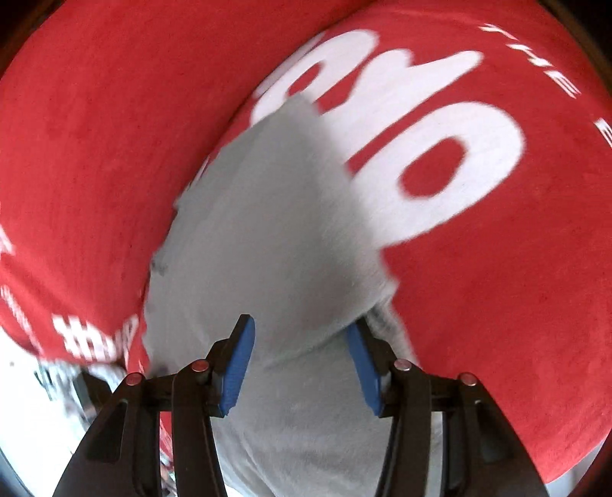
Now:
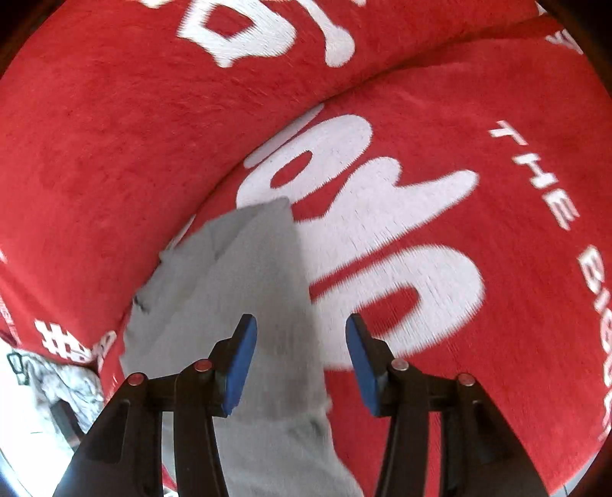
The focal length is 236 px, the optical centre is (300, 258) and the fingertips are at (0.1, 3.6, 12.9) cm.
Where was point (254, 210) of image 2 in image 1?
[274, 117]
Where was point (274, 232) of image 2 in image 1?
[299, 128]
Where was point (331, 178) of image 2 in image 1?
[347, 73]
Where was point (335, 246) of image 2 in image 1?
[365, 120]
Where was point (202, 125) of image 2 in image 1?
[211, 51]
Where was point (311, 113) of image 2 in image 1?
[314, 39]
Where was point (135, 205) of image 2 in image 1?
[146, 137]
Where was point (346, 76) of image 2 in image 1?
[340, 1]
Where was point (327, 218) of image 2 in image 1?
[351, 101]
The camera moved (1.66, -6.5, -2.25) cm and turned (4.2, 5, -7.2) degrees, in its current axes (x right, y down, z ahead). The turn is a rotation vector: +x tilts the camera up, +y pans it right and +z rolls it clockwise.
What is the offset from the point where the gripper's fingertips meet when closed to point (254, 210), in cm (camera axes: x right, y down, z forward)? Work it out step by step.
Same point in image 1: (274, 117)
Lens distortion: too large to triangulate
Depth ≈ 19.5 cm
Right of the camera ≈ -3.9 cm
Down from the camera ≈ -4.2 cm
From the fingertips = (right, down, depth) − fingertips = (-3.9, -4.2, 19.5) − (0.1, 3.6, 12.9) = (-4.0, -7.8, 6.6) cm
Between the fingers? no
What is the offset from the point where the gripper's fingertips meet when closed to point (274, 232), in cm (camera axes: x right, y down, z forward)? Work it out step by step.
Same point in image 1: (299, 128)
Lens distortion: too large to triangulate
Depth ≈ 17.7 cm
Right of the camera = (x − centre x) × depth / focal length = (274 − 300) × 17.7 / 236 = -1.9 cm
Down from the camera = (y − centre y) × depth / focal length = (232 − 258) × 17.7 / 236 = -1.9 cm
From the fingertips = (right, down, depth) − fingertips = (-1.9, -1.9, 17.7) − (0.1, 3.6, 12.9) = (-2.0, -5.5, 4.8) cm
Between the fingers? no
